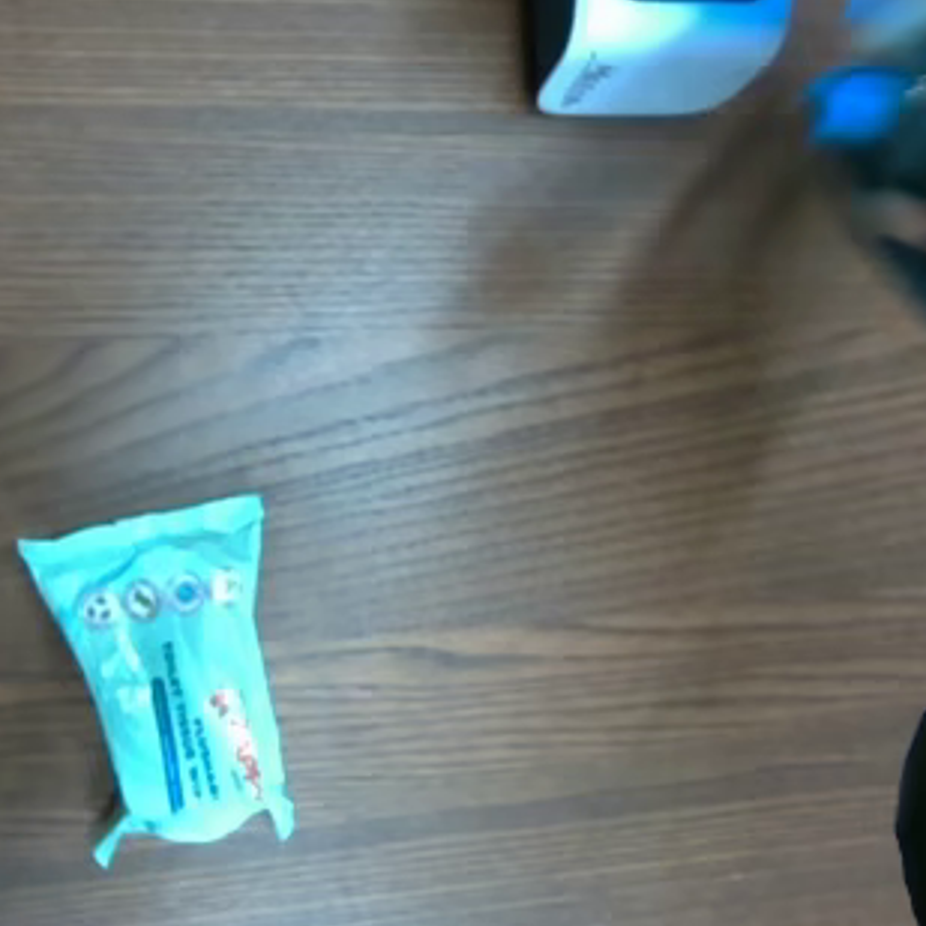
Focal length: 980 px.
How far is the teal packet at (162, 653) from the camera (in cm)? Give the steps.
Physical span ≈ 11.8 cm
Edge pixels: (140, 517), (193, 843)
Span in the image = √((193 - 140)² + (843 - 517)²) = 330 px
Distance from the camera = focal length · physical span / span in the image = 980 · 11.8 / 330 = 35.0 cm
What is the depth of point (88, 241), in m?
0.370
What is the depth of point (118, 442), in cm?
37.0
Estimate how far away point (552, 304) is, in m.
0.409
